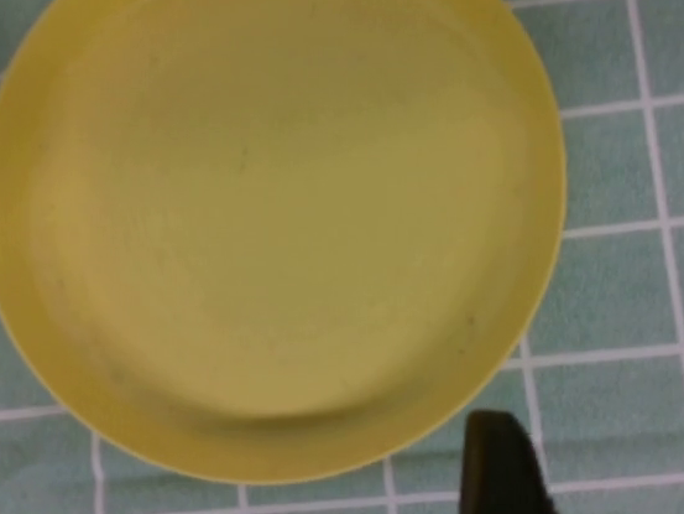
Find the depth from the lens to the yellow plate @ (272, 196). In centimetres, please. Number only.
26.9
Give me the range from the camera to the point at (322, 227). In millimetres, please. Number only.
267
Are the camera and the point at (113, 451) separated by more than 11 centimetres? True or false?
true
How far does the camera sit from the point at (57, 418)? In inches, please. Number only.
10.8
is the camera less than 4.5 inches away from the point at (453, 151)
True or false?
false
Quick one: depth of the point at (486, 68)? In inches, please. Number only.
10.4
